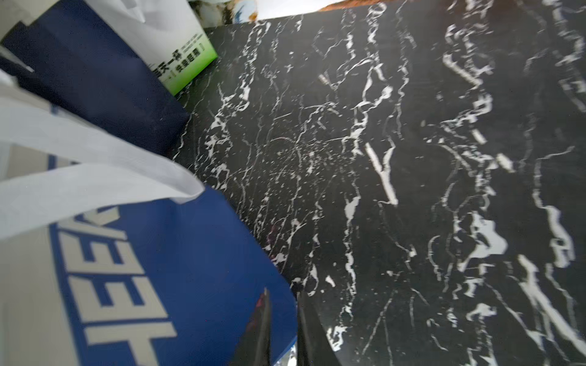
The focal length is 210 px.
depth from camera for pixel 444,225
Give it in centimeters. Around 20.5 cm.
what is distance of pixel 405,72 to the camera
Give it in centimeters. It's about 28.1 cm away.
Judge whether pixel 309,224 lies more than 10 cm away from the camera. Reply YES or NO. YES
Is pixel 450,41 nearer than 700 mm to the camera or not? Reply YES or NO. YES
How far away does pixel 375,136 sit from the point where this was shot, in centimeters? It's 25.7 cm away.
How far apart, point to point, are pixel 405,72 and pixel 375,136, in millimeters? My estimate is 104 mm.
